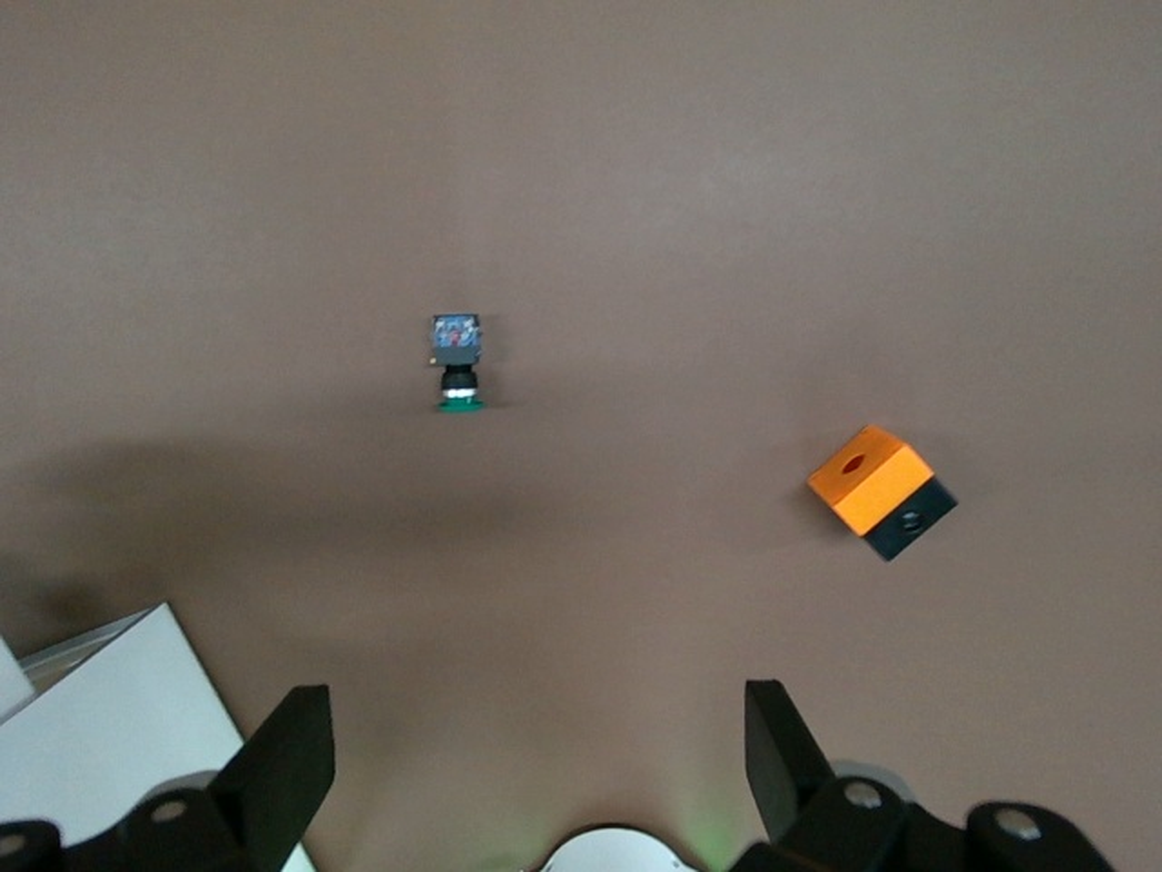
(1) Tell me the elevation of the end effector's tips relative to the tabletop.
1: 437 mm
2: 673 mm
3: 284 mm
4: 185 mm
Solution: 1
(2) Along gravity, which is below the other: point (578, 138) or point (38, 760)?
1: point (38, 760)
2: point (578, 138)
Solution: 2
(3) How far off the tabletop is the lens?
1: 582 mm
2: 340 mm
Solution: 1
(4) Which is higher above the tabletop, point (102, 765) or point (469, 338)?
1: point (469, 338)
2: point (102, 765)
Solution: 2
